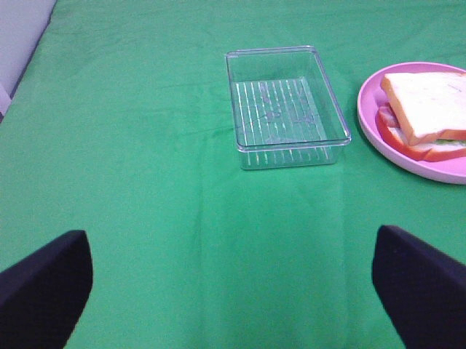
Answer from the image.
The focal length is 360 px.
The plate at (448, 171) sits 40.9 cm from the gripper's fingertips.
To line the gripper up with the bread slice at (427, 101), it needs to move 25.7 cm to the right.
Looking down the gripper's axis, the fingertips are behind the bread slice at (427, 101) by 35.5 cm.
